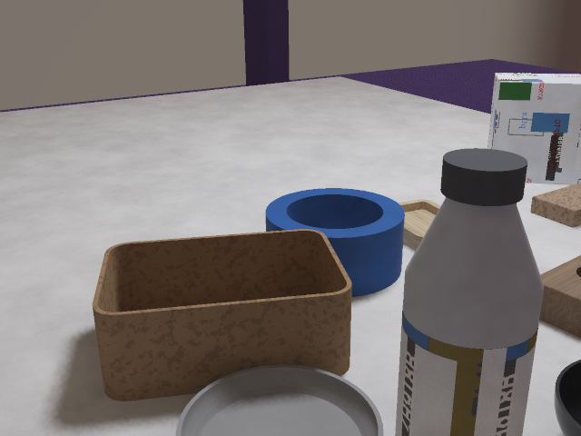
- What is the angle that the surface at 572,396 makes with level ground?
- 61 degrees
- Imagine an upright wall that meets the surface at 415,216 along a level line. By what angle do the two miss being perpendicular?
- 0 degrees
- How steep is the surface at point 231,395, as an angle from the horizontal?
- 53 degrees
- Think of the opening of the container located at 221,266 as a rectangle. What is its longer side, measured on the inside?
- 141 mm
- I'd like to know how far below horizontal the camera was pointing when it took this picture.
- 22 degrees
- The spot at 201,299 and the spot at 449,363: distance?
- 244 mm
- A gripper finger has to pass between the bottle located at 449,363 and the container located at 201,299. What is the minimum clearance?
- 75 mm
